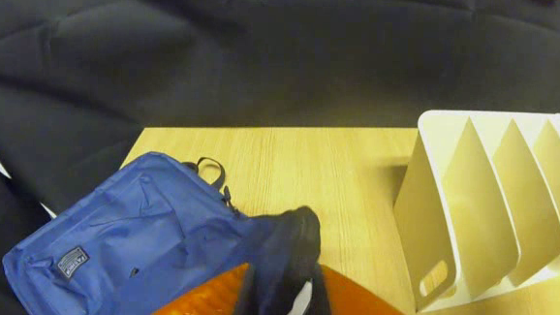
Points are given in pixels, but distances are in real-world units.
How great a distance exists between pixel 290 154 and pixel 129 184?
0.318 meters

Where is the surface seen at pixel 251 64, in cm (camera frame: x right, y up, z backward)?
(-5.0, 18.1, -51.0)

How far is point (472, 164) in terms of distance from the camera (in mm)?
381

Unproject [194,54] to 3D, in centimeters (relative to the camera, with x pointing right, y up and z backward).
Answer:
(-14.9, 20.0, -49.4)

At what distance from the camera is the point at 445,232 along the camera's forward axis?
0.977ft

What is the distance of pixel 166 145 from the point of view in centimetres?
64.4

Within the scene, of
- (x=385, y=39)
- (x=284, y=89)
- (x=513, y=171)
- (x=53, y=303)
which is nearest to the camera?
(x=53, y=303)

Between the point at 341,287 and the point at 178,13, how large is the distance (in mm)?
472

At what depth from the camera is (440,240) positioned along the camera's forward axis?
30.9cm

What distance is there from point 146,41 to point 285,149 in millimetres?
351

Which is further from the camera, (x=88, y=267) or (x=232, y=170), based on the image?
(x=232, y=170)

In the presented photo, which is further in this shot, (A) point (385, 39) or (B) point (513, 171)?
(A) point (385, 39)

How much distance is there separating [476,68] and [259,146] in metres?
0.466

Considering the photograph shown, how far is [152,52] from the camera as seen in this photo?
19.08 inches

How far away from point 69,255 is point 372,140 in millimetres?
579

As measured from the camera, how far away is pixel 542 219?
0.299m

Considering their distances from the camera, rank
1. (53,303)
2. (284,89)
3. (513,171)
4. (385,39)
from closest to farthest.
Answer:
(53,303)
(513,171)
(385,39)
(284,89)

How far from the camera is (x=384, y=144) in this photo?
0.608 metres

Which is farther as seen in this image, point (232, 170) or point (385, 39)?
point (232, 170)

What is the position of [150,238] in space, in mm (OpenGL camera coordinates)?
(-155, -112, -339)

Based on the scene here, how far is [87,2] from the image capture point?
37.5 cm

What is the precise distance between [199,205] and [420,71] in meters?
0.448

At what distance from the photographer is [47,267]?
0.275 meters
